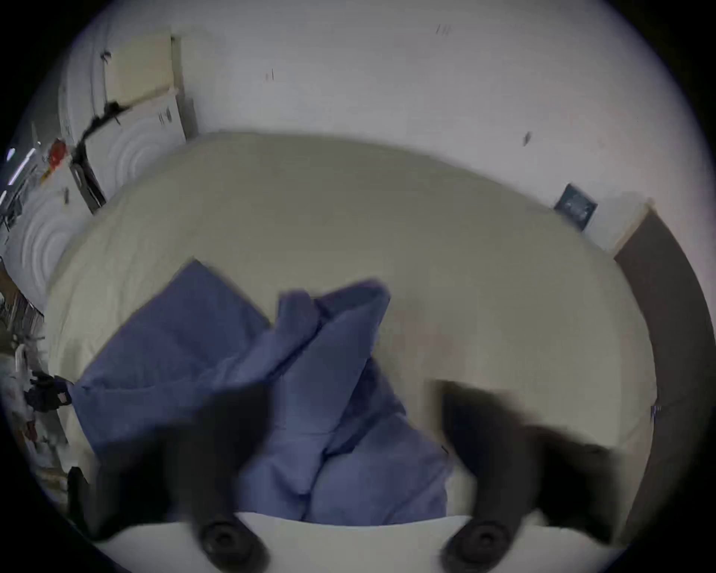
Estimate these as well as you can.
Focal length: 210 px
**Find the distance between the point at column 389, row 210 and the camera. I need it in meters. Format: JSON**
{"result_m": 0.340}

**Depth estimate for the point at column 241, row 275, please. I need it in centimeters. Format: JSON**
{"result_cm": 23.8}

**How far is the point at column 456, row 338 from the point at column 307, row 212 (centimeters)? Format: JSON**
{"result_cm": 28.0}

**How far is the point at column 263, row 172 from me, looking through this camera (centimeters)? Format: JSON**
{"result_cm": 41.4}

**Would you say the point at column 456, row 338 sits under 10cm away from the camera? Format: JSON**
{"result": false}

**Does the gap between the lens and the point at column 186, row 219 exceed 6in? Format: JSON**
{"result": true}

